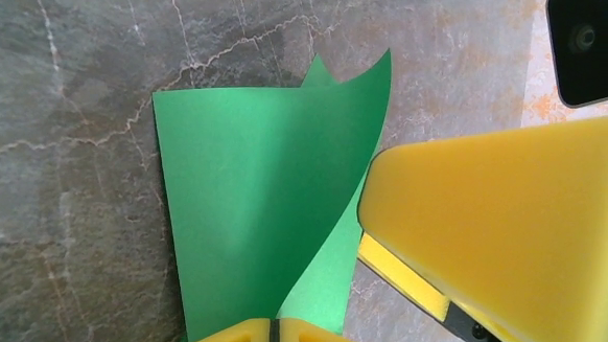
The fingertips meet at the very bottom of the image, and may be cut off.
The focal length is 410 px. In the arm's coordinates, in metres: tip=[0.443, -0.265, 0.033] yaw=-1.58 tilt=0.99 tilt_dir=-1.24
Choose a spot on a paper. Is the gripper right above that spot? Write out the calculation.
Paper: at (253, 197)
Spot straight below the gripper: (236, 325)
Gap right in the image: about 0.008 m
Gap up in the image: about 0.031 m
Image right, in the arm's axes = (cos(yaw), sin(yaw)) = (cos(-1.58), sin(-1.58)) = (-0.009, -1.000)
Image up, in the arm's axes = (-sin(yaw), cos(yaw)) = (1.000, -0.009)
Move = gap right * image right + gap up * image up = 0.008 * (-0.009, -1.000) + 0.031 * (1.000, -0.009) = (0.031, -0.008) m
Target = tip + move = (0.443, -0.265) + (0.031, -0.008) = (0.474, -0.273) m
Distance to move = sqrt(0.031^2 + (-0.008)^2) = 0.032 m
Lined up (within 0.02 m)? 0.032 >= 0.02, so no
